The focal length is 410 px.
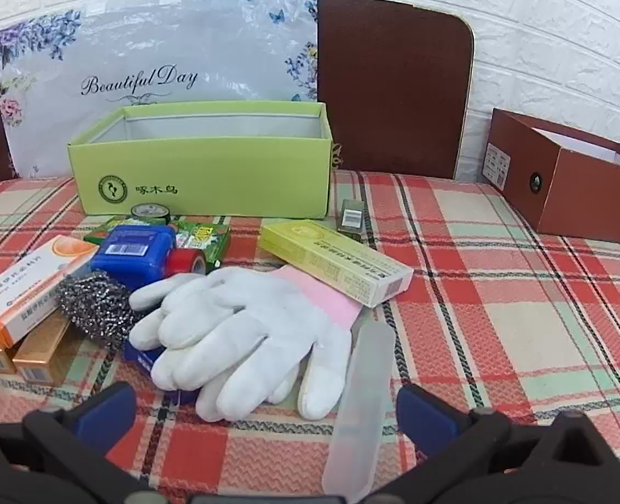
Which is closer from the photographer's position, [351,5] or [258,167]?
[258,167]

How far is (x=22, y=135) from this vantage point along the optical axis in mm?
497

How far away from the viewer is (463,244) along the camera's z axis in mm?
408

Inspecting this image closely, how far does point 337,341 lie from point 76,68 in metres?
0.502

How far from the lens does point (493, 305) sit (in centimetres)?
33.3

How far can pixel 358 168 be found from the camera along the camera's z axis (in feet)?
1.847

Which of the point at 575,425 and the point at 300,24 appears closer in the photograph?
the point at 575,425

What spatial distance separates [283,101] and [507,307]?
36.1 cm

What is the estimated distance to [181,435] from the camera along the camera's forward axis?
0.209m

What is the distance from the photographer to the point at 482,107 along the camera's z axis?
539 millimetres

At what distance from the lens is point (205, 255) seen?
32.9 centimetres

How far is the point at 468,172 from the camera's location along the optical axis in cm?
58.9

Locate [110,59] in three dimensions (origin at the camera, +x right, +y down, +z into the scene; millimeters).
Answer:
(-260, -268, 459)

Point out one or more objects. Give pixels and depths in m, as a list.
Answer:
- white cloth gloves (242, 340): 0.224 m

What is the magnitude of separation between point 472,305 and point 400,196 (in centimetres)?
18.9

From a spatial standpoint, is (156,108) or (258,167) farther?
(156,108)

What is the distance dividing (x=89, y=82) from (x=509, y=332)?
0.581 metres

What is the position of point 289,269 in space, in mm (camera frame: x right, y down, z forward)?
(-17, 14, 332)
